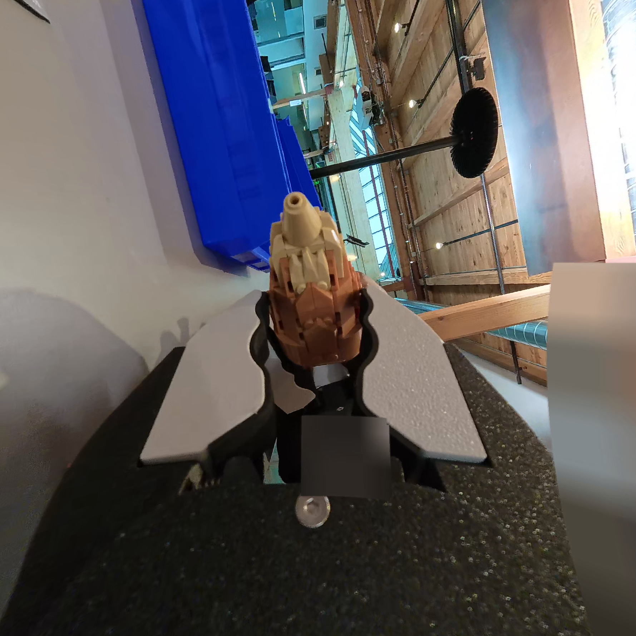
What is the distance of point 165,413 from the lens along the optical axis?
71 mm

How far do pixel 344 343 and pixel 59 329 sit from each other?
0.124m

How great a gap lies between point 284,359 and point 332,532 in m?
0.121

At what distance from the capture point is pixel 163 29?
28.7 cm

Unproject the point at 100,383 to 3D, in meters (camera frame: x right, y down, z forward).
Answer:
(-0.103, 0.031, 0.135)

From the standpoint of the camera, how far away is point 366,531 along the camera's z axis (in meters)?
0.048

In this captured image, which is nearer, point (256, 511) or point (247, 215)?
point (256, 511)

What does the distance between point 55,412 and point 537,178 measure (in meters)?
2.680

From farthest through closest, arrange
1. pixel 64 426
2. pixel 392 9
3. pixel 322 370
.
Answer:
1. pixel 392 9
2. pixel 322 370
3. pixel 64 426

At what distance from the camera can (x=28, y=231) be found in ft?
0.378

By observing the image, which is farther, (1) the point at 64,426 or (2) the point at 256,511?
(1) the point at 64,426

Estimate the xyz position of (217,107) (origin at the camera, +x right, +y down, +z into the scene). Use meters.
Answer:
(-0.103, -0.215, 0.287)

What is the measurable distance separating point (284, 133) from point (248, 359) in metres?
0.768

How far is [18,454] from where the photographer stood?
96 mm

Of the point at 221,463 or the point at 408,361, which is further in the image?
the point at 408,361

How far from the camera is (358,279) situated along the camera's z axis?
136mm

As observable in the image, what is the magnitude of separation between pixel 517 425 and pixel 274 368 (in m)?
0.122

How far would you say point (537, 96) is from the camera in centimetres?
191.2

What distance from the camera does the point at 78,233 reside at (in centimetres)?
14.1

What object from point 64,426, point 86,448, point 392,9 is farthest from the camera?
point 392,9

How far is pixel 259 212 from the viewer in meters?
0.292

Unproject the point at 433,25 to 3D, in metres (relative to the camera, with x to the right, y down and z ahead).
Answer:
(1.656, -4.217, 4.068)

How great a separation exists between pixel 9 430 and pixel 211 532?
9.7 cm
